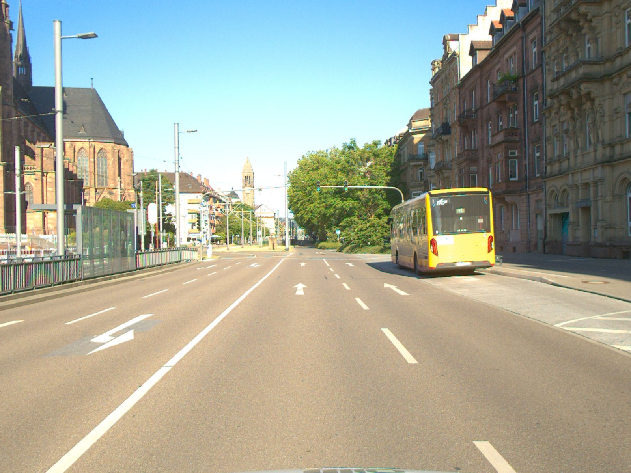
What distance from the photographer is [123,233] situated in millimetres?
28905

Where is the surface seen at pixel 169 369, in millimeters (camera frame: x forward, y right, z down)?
(7587, -1734, 1512)

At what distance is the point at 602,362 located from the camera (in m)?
7.93

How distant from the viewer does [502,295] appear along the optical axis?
1663cm

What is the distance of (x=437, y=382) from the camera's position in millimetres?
6889

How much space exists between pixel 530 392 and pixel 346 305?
8.43m

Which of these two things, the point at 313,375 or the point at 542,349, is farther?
the point at 542,349

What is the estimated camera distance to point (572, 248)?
122 feet

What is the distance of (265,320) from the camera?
39.4 ft

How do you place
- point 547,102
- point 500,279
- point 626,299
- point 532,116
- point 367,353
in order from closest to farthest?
point 367,353 < point 626,299 < point 500,279 < point 547,102 < point 532,116

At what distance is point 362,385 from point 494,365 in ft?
6.10

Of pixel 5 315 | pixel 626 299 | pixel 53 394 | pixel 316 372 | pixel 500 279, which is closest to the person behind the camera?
pixel 53 394

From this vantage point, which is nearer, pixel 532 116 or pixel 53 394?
pixel 53 394

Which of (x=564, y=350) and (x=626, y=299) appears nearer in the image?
(x=564, y=350)

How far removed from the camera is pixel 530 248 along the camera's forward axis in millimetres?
45027

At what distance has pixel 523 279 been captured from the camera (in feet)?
68.2

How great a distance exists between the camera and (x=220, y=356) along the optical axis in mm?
8332

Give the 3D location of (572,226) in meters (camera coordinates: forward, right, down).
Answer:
(37.08, 14.99, -0.58)

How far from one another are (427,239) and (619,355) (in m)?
16.0

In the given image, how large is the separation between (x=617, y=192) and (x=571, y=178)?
4800mm

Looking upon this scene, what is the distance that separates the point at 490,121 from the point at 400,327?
47.1 metres

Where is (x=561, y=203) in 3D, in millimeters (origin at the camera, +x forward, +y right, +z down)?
(39796, 15431, -1954)

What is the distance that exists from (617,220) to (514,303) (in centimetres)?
2113
